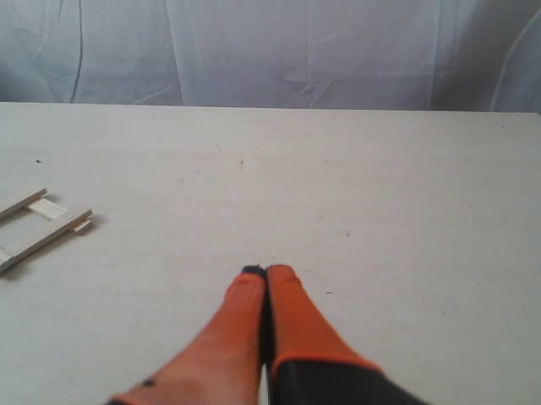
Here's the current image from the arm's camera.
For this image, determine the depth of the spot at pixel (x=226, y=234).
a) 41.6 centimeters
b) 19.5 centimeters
a)
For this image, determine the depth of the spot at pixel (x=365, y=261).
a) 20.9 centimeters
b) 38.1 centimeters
b)
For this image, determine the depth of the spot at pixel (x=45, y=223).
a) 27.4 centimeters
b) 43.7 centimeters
b)
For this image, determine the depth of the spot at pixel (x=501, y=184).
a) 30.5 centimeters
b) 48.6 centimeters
b)
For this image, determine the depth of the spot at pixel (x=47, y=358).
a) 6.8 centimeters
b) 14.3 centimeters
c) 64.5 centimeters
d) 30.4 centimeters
d)
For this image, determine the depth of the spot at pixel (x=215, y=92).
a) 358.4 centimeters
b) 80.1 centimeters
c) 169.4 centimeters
b)
